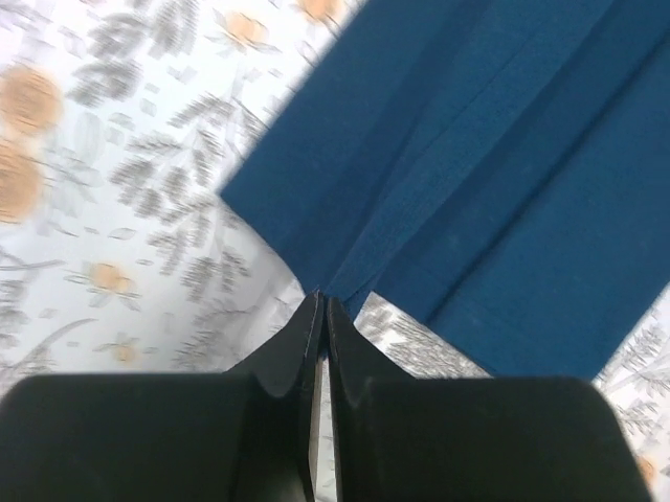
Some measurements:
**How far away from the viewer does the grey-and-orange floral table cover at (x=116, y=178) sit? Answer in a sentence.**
From the viewpoint of this photo, the grey-and-orange floral table cover at (x=116, y=178) is 197mm away.

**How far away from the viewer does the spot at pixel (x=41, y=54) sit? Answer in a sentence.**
From the viewpoint of this photo, the spot at pixel (x=41, y=54) is 184mm away.

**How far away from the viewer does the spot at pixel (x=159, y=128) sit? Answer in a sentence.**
From the viewpoint of this photo, the spot at pixel (x=159, y=128) is 194mm away.

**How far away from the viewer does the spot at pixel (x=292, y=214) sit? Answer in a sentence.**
From the viewpoint of this photo, the spot at pixel (x=292, y=214) is 206mm away.

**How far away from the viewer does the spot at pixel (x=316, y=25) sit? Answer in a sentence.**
From the viewpoint of this photo, the spot at pixel (x=316, y=25) is 192mm away.

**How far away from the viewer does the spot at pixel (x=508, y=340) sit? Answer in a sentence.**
From the viewpoint of this photo, the spot at pixel (x=508, y=340) is 229mm away.

